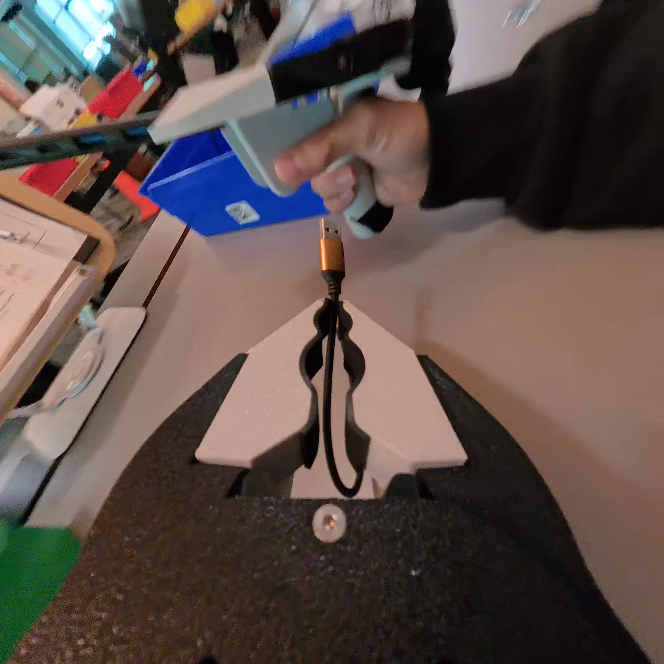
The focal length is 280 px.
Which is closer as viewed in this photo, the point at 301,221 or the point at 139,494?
the point at 139,494

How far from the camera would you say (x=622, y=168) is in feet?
0.53

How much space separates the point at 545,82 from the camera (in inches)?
6.33

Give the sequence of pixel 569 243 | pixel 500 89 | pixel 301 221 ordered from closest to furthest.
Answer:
pixel 500 89
pixel 569 243
pixel 301 221

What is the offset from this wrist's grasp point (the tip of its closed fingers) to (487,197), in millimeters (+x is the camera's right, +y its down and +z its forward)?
(119, -88, 59)

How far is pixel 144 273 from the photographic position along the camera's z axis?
0.52 meters

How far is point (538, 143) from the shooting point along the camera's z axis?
0.17m

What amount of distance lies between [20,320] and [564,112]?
0.50m

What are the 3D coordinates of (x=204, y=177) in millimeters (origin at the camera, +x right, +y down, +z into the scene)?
(-150, -181, 327)

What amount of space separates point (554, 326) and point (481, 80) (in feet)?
1.05

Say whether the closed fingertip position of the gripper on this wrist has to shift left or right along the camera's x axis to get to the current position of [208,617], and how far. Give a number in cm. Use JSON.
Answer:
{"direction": "left", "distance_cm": 1.8}

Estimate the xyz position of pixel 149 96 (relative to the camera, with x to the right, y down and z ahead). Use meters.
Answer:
(-1.067, -1.381, 1.632)

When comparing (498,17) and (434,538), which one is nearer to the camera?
(434,538)

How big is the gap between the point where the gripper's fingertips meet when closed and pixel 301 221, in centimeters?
24.6

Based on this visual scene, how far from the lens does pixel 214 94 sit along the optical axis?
13.3 cm

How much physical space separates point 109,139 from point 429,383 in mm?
188

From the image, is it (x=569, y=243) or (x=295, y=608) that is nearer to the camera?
(x=295, y=608)

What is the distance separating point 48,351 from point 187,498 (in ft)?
1.27

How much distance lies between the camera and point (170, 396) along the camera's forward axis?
0.32 m

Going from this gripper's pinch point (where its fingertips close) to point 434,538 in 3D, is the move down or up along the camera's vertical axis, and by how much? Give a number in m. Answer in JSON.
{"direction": "down", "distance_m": 0.050}

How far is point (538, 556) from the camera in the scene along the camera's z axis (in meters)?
0.05

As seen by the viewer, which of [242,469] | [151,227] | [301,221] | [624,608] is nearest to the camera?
[242,469]

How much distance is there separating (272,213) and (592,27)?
305 millimetres

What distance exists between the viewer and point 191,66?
254.4 cm

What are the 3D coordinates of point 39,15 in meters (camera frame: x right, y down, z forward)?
(-4.540, -4.905, 4.320)

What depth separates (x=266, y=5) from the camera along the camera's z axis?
2.96 metres

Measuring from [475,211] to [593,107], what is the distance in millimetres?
92
